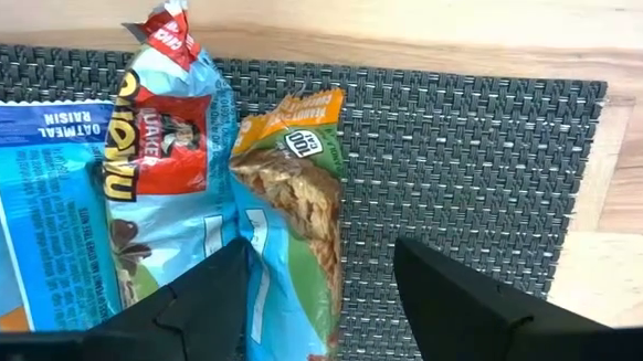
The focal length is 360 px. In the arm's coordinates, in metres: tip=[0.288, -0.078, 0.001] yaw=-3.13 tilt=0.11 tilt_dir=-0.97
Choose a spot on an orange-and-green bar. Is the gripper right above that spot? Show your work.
Orange-and-green bar: at (292, 209)
Where the gripper would land: (329, 255)
Offset right in the picture ≈ -0.010 m
Offset up in the picture ≈ 0.018 m
Picture right, in the arm's axes = (cos(yaw), sin(yaw)) = (cos(-3.13), sin(-3.13)) = (-1.000, -0.012)
Picture up, in the arm's axes = (-sin(yaw), cos(yaw)) = (0.012, -1.000)
Move = offset right × picture right + offset up × picture up = -0.010 × (-1.000, -0.012) + 0.018 × (0.012, -1.000) = (0.010, -0.018) m
Goal = tip + move = (0.288, -0.078) + (0.010, -0.018) = (0.298, -0.096) m
Length of the move = √(0.010² + (-0.018)²) = 0.021 m
Lined up (within 0.02 m)? 0.021 ≥ 0.02, so no
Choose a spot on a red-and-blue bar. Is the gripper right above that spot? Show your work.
Red-and-blue bar: at (165, 154)
Where the gripper would land: (329, 255)
Offset right in the picture ≈ -0.044 m
Offset up in the picture ≈ 0.032 m
Picture right, in the arm's axes = (cos(yaw), sin(yaw)) = (cos(-3.13), sin(-3.13)) = (-1.000, -0.012)
Picture up, in the arm's axes = (-sin(yaw), cos(yaw)) = (0.012, -1.000)
Move = offset right × picture right + offset up × picture up = -0.044 × (-1.000, -0.012) + 0.032 × (0.012, -1.000) = (0.044, -0.031) m
Goal = tip + move = (0.288, -0.078) + (0.044, -0.031) = (0.332, -0.109) m
Length of the move = √(0.044² + (-0.031)²) = 0.054 m
Lined up (within 0.02 m)? 0.054 ≥ 0.02, so no
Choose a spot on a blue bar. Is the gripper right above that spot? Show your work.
Blue bar: at (43, 209)
Where the gripper would land: (329, 255)
Offset right in the picture ≈ -0.077 m
Offset up in the picture ≈ 0.018 m
Picture right, in the arm's axes = (cos(yaw), sin(yaw)) = (cos(-3.13), sin(-3.13)) = (-1.000, -0.012)
Picture up, in the arm's axes = (-sin(yaw), cos(yaw)) = (0.012, -1.000)
Move = offset right × picture right + offset up × picture up = -0.077 × (-1.000, -0.012) + 0.018 × (0.012, -1.000) = (0.077, -0.017) m
Goal = tip + move = (0.288, -0.078) + (0.077, -0.017) = (0.365, -0.095) m
Length of the move = √(0.077² + (-0.017)²) = 0.079 m
Lined up (within 0.02 m)? 0.079 ≥ 0.02, so no
